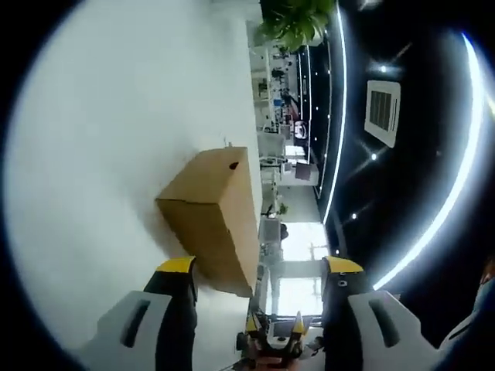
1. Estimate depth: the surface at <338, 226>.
432 centimetres
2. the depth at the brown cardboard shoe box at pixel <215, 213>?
17 centimetres
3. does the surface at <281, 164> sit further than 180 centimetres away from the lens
yes
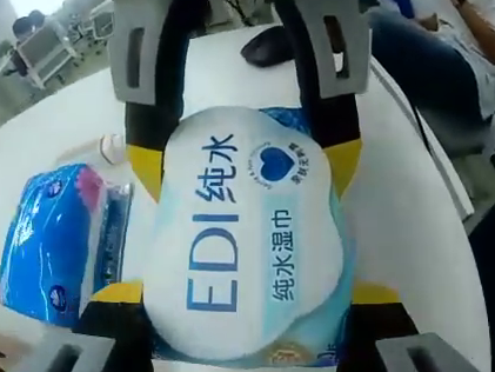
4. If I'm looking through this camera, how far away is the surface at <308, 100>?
10 centimetres
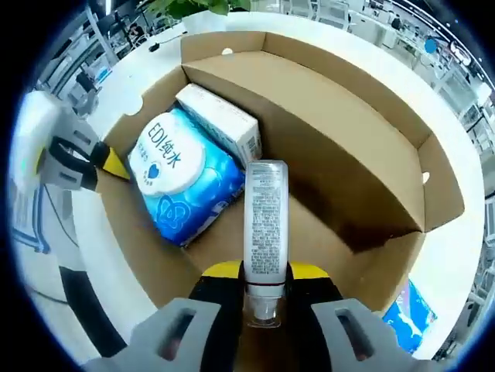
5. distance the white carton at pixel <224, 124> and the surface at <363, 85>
19 centimetres
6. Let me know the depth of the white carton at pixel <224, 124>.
13 centimetres
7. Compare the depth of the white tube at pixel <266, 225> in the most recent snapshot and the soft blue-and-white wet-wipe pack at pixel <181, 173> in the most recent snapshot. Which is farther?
the soft blue-and-white wet-wipe pack
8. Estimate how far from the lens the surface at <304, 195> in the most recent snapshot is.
17 centimetres
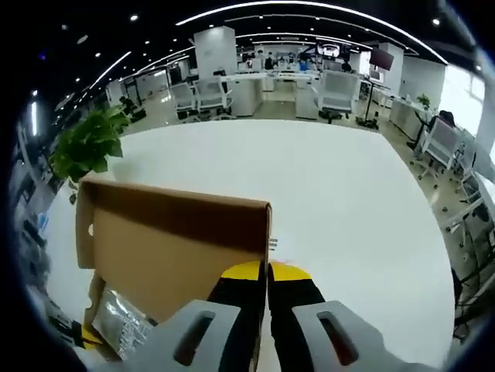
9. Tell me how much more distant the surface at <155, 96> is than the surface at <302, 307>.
424 centimetres
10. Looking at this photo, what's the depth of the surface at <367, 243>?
27 centimetres
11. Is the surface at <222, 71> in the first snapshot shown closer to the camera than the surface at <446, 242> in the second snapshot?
no
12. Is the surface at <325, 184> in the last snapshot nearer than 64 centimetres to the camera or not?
yes
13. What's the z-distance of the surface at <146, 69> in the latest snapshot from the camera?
348 centimetres
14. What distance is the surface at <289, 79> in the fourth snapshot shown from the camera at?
224 centimetres
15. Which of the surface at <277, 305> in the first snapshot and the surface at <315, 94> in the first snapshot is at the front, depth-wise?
the surface at <277, 305> in the first snapshot
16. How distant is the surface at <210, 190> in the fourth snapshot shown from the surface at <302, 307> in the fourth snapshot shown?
38 centimetres
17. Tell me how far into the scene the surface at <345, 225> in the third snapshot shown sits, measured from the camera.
15 centimetres
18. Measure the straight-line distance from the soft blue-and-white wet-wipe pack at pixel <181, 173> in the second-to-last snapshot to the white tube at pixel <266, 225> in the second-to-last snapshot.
8 centimetres
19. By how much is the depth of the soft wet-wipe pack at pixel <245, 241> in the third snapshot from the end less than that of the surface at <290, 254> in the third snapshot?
6 centimetres
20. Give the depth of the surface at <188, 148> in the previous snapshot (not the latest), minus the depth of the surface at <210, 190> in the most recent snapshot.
-27 centimetres
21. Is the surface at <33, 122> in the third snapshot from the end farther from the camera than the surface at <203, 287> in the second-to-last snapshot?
yes
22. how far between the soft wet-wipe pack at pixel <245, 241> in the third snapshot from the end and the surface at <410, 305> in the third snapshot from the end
14 centimetres
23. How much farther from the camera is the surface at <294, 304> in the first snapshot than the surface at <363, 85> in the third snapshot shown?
325 centimetres
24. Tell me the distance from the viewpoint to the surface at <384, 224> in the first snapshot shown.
226 centimetres
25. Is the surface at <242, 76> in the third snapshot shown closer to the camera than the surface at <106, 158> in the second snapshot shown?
yes
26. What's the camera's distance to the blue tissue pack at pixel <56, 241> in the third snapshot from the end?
14 centimetres
